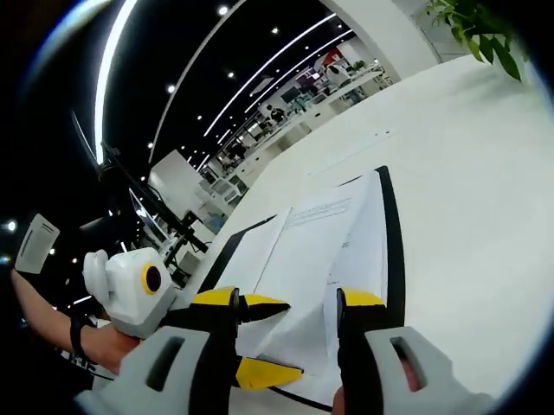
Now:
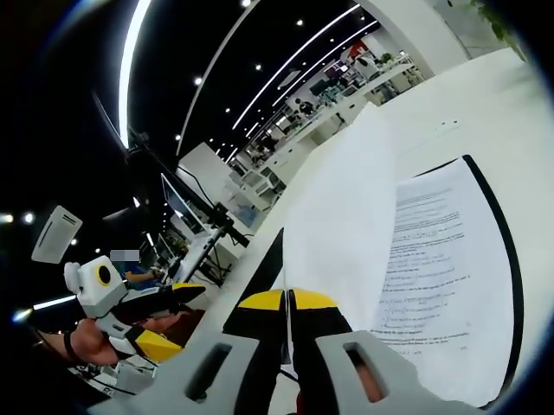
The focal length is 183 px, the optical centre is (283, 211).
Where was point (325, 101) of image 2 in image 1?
[295, 108]
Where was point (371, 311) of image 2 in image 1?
hidden
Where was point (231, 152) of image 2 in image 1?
[203, 159]
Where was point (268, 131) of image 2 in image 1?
[240, 138]
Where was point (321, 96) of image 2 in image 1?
[293, 103]
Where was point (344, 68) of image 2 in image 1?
[316, 76]
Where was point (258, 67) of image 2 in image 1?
[231, 75]
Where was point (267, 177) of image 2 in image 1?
[235, 185]
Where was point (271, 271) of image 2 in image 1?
[218, 272]
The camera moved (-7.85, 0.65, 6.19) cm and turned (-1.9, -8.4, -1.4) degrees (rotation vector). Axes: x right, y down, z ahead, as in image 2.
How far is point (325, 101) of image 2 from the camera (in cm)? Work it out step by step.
Same point in image 1: (295, 108)
Lens distortion: too large to triangulate
Estimated depth ≈ 471.6 cm
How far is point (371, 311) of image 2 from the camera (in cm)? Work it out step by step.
Same point in image 1: hidden, so can't triangulate
Estimated depth ≈ 15.0 cm
